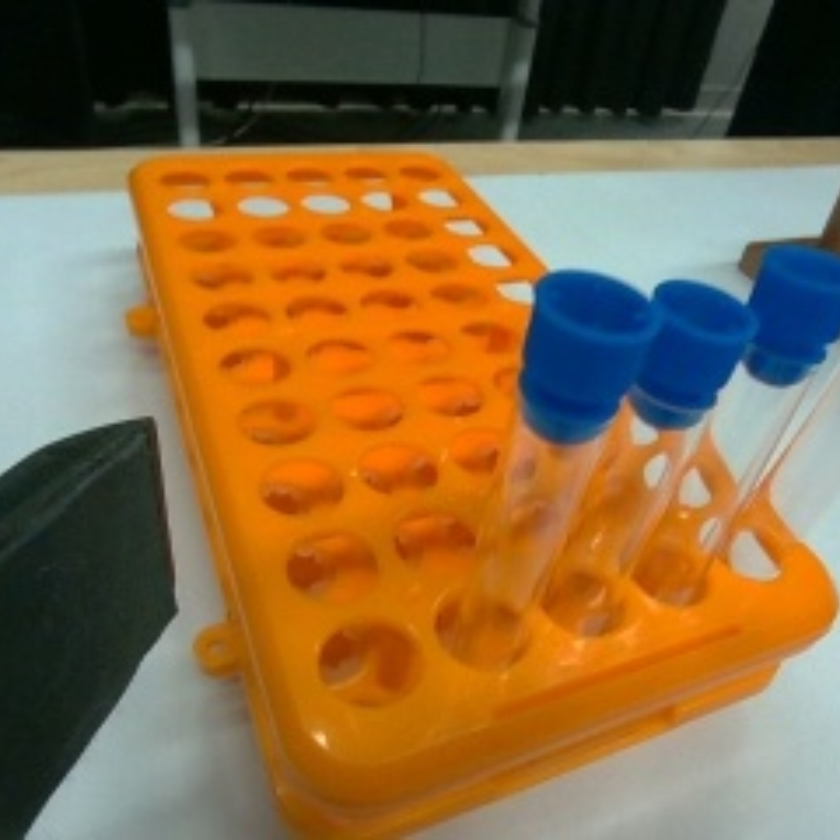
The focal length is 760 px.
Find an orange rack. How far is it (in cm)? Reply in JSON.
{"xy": [341, 274], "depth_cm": 23.7}
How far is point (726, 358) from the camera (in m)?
0.110
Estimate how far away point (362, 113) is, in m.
2.180
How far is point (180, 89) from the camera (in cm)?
152.3
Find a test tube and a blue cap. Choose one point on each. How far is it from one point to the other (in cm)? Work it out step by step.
Test tube: at (708, 323), depth: about 11.5 cm
Blue cap: at (596, 323), depth: about 9.9 cm
Difference in the image plane: about 2.0 cm
Depth difference = 11.5 - 9.9 = 1.6 cm
Straight-line distance = sqrt(difference in the image plane^2 + depth difference^2) = sqrt(2.0^2 + 1.6^2) = 2.6 cm
